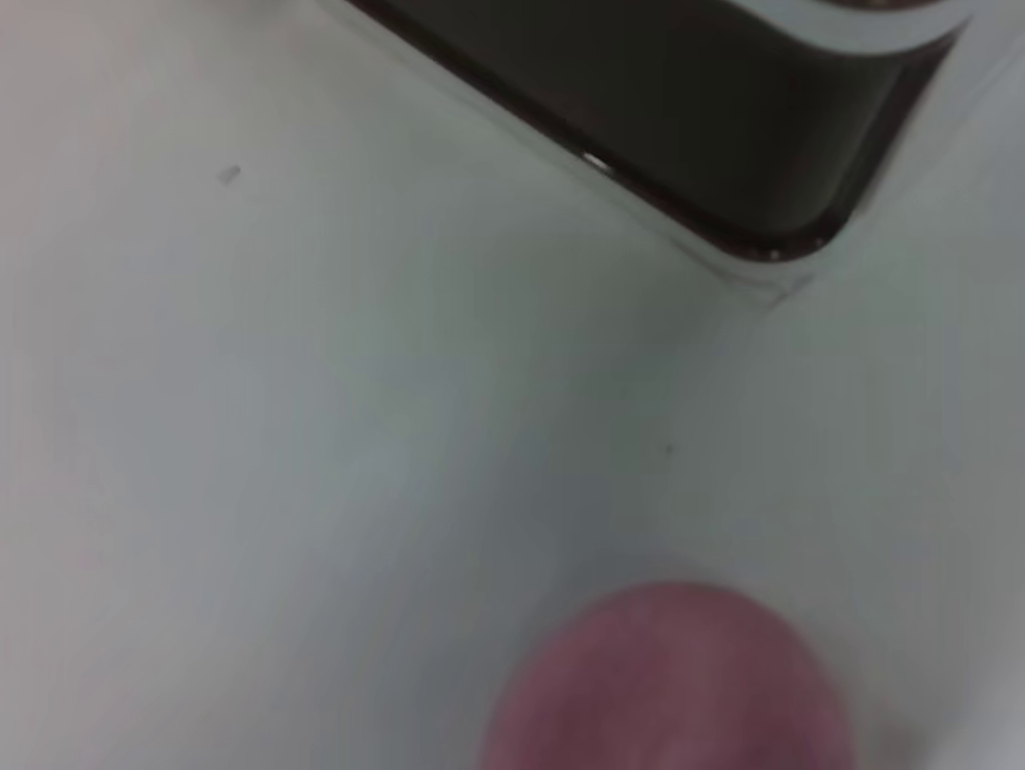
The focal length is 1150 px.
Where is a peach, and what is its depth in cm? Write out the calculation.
Location: (672, 680)
Opposite edges: (515, 676), (826, 676)
Size in pixels = 826 - 515 = 311 px
Real size ~ 5.6 cm
Distance = focal length * real size / size in pixels = 1150 * 5.6 / 311 = 20.7 cm
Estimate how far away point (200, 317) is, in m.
0.26
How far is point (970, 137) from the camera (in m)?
0.24
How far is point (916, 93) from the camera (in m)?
0.18
